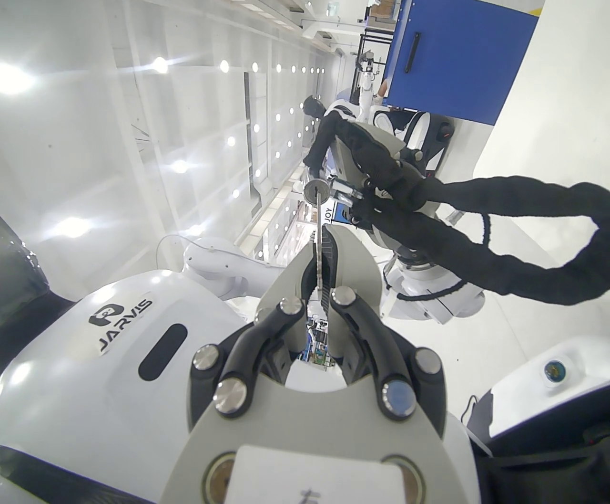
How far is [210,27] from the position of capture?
3.564 meters

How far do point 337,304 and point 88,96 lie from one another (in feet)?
12.222

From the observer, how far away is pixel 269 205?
6.139 metres

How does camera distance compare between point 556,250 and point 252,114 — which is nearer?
point 556,250

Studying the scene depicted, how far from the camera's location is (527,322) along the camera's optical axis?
2.933 feet

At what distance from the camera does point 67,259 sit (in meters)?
2.497

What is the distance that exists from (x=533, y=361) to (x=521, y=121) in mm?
562

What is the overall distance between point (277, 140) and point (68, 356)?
6487mm

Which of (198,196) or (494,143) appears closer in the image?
(494,143)

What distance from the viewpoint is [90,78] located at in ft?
7.631

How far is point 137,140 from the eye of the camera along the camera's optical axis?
2.992 meters

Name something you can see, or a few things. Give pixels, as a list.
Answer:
- flat silver key [319, 238]

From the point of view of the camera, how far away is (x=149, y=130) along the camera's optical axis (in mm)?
3108

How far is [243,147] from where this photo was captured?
4.979 meters

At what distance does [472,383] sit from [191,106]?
4696mm

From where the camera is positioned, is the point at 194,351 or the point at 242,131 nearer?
the point at 194,351

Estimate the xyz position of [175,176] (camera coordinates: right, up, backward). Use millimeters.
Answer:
(-2092, 1052, -3642)

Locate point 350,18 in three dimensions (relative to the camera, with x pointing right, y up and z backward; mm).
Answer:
(1092, 5330, -5197)
